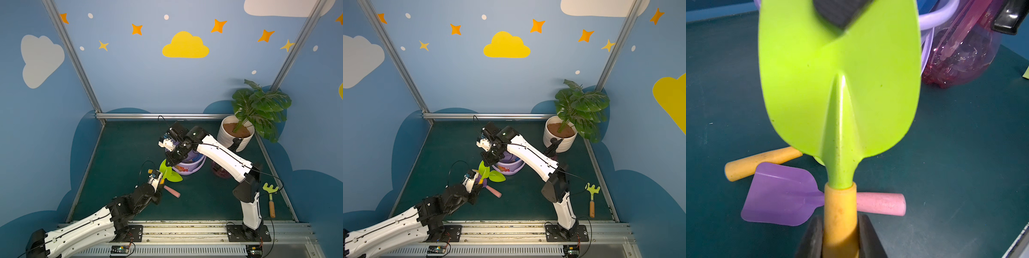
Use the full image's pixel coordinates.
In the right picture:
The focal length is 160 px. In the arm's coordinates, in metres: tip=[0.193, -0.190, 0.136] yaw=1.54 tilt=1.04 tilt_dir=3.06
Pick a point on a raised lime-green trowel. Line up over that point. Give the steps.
Raised lime-green trowel: pixel (839, 85)
Going straight down, the gripper lands at: (841, 218)
Error right in the picture ≈ -0.006 m
Error up in the picture ≈ 0.044 m
Picture right, in the arm's axes = (cos(yaw), sin(yaw)) = (cos(1.54), sin(1.54)) = (0.031, 1.000)
Picture up, in the arm's axes = (-sin(yaw), cos(yaw)) = (-1.000, 0.031)
Move = error right × picture right + error up × picture up = -0.006 × (0.031, 1.000) + 0.044 × (-1.000, 0.031) = (-0.044, -0.005) m
Target = tip + move = (0.193, -0.190) + (-0.044, -0.005) = (0.149, -0.195) m
Distance to move = √((-0.044)² + (-0.005)²) = 0.044 m
Lined up before moving (within 0.02 m)? 0.044 ≥ 0.02, so no
